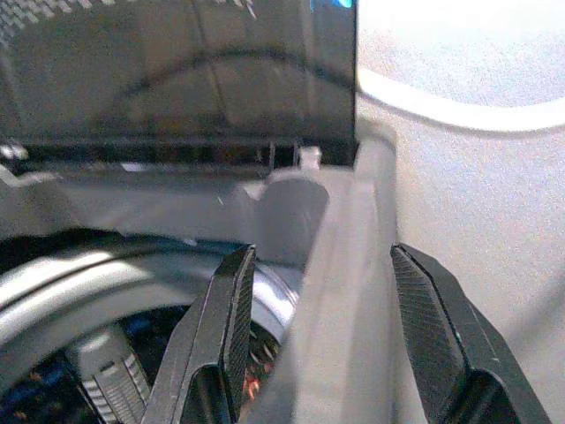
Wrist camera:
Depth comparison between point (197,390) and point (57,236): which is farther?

point (57,236)

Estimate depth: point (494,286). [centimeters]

44.9cm

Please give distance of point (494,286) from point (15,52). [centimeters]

58.9cm

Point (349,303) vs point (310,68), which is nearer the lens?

point (349,303)

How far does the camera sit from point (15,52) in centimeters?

34.2cm

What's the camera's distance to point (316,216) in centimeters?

23.6cm

